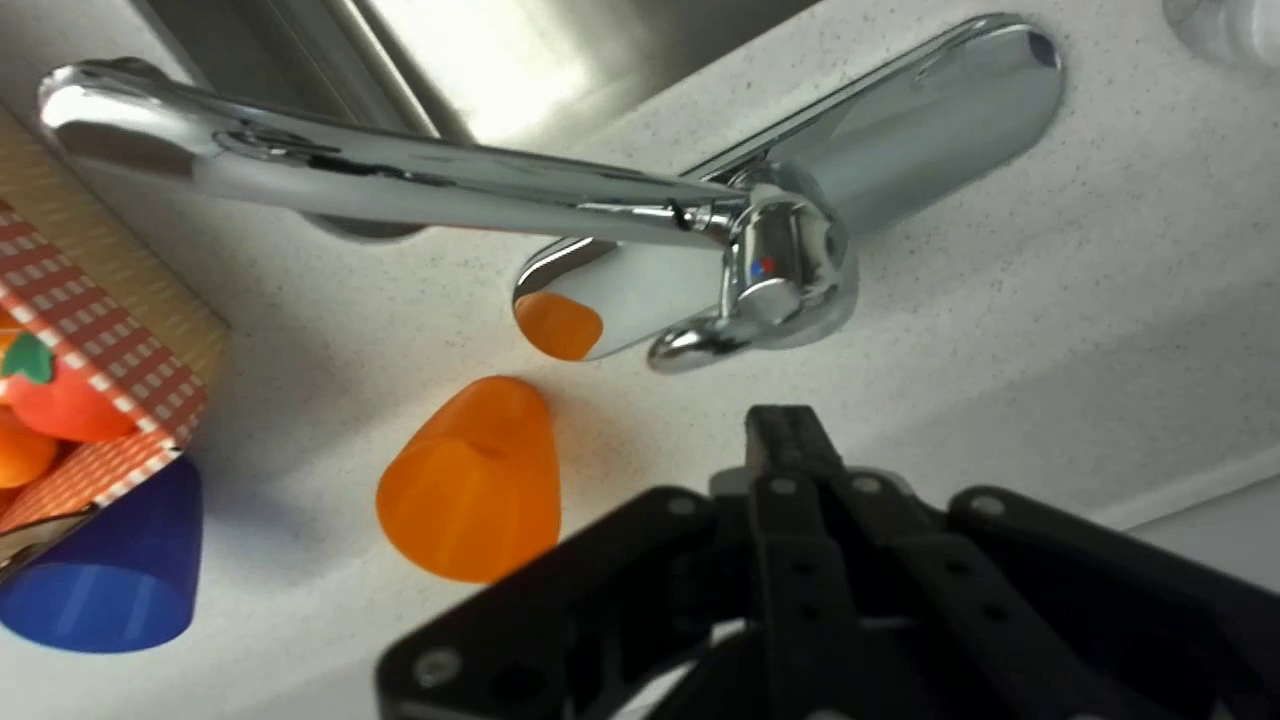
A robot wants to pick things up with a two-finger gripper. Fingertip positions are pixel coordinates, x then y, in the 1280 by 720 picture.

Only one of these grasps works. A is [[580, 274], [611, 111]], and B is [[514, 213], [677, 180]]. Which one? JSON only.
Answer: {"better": "A", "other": "finger_hits_object"}

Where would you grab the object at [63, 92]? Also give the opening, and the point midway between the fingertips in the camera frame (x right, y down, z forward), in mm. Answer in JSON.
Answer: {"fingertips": [[520, 258], [550, 111]], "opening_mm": 50, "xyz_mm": [-36, -57, 240]}

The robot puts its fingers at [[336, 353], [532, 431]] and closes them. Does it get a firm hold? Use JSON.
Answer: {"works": false, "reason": "slips"}

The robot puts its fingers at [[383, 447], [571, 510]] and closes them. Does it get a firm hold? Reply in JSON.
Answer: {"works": true}

